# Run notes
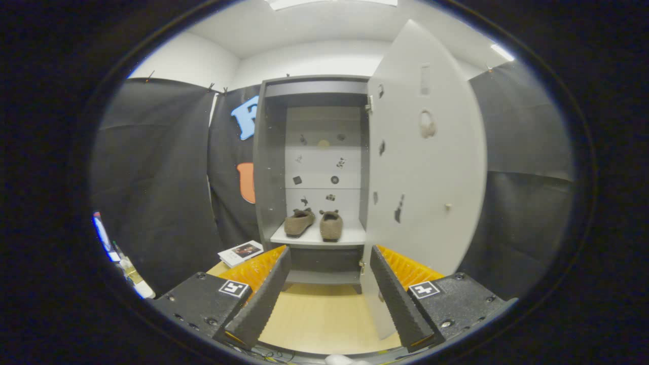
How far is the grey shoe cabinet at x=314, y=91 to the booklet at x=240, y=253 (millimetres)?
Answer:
Roughly 918 mm
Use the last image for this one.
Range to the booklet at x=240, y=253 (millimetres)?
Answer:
Roughly 701 mm
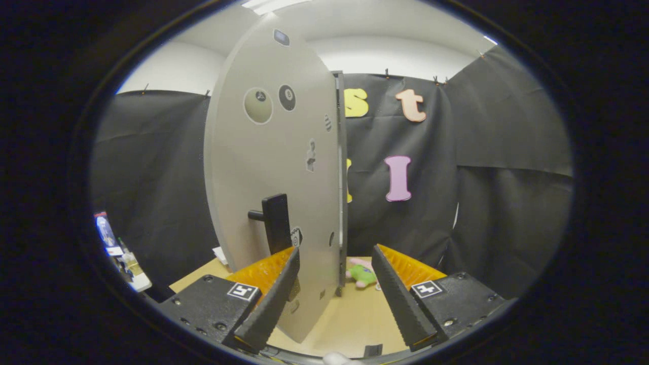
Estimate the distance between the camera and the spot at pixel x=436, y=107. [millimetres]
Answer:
Roughly 818 mm
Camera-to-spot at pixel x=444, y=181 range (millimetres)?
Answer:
Roughly 867 mm
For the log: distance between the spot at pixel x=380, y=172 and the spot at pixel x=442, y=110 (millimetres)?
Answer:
Roughly 723 mm
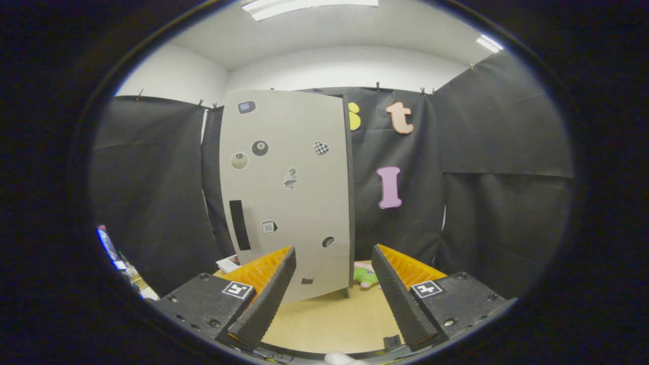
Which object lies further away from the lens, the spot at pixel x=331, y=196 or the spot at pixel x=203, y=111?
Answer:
The spot at pixel x=203, y=111
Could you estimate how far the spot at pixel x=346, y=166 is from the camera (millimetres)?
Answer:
Roughly 500 mm
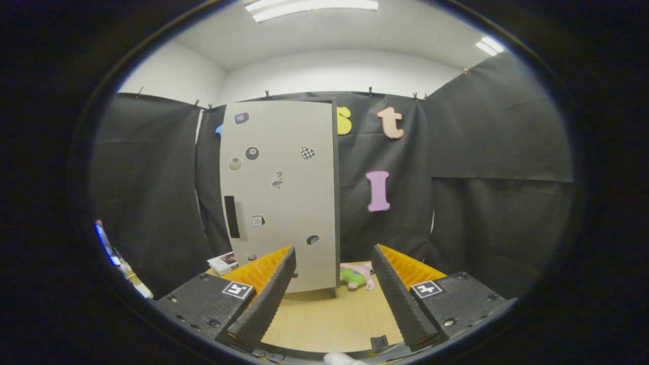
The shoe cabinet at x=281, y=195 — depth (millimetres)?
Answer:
Roughly 499 mm
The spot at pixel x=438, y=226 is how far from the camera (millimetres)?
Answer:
Roughly 956 mm
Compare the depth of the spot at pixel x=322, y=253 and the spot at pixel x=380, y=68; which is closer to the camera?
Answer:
The spot at pixel x=322, y=253
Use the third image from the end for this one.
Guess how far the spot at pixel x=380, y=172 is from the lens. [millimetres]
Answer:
Roughly 953 mm
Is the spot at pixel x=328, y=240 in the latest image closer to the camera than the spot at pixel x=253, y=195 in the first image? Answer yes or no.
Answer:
Yes
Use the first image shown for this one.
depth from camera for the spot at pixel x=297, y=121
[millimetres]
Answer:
Roughly 757 mm
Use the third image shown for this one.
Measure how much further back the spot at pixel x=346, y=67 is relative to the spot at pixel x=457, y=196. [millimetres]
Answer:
Roughly 219 mm
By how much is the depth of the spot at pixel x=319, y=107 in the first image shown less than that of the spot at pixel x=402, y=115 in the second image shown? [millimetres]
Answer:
143 mm
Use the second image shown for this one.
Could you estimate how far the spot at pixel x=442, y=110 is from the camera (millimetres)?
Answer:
Roughly 819 mm
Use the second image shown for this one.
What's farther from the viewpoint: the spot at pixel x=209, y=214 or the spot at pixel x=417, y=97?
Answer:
The spot at pixel x=209, y=214
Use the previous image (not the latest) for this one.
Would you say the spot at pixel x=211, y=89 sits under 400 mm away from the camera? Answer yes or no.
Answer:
No
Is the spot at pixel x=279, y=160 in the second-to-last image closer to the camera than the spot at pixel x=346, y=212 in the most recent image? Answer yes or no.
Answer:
Yes
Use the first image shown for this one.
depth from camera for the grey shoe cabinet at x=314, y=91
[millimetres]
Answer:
Roughly 463 mm
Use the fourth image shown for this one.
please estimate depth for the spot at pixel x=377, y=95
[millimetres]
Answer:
Roughly 1079 mm
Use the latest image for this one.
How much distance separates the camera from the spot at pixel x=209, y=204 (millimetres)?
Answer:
Roughly 1014 mm
